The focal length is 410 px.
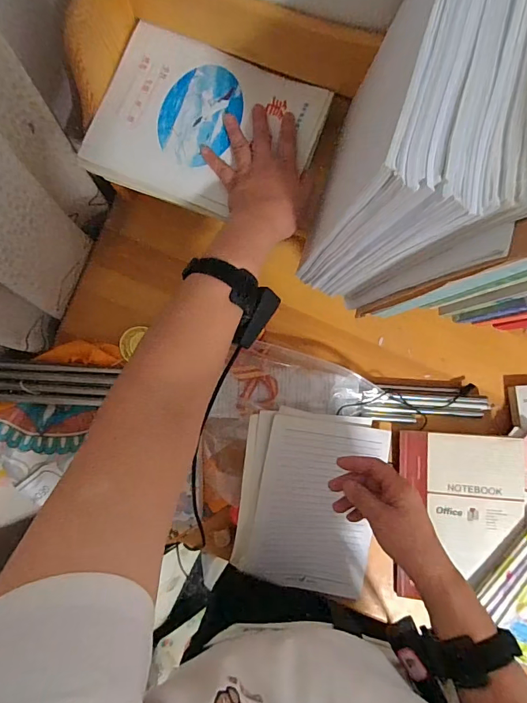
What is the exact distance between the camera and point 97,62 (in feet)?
1.502

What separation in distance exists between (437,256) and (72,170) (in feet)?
1.609

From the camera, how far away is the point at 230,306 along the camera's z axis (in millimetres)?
384

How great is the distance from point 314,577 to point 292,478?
0.520ft

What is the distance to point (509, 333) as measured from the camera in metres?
0.654

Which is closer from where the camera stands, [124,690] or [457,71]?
[124,690]

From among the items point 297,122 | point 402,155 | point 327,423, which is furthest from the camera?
point 327,423

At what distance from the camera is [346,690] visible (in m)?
0.261

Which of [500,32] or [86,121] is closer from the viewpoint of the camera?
[500,32]

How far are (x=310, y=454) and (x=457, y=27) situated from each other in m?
0.497

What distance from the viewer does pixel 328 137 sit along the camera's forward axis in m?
0.521

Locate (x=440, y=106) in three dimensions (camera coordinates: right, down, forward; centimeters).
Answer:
(10.6, -14.7, 24.4)

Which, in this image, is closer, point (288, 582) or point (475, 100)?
point (475, 100)

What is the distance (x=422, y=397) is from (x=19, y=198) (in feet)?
1.932

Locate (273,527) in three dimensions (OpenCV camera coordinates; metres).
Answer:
(0.015, 0.254, 0.590)

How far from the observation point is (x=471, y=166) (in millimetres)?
243

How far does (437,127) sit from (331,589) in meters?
0.617

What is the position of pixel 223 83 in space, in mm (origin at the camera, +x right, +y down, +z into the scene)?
(-49, -329, 497)

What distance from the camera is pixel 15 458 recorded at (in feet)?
2.017

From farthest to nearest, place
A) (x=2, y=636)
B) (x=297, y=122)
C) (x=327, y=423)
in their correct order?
(x=327, y=423), (x=297, y=122), (x=2, y=636)

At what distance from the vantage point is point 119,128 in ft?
1.602

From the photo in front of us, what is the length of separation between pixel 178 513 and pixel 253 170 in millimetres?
479

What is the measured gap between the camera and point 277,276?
28.28 inches
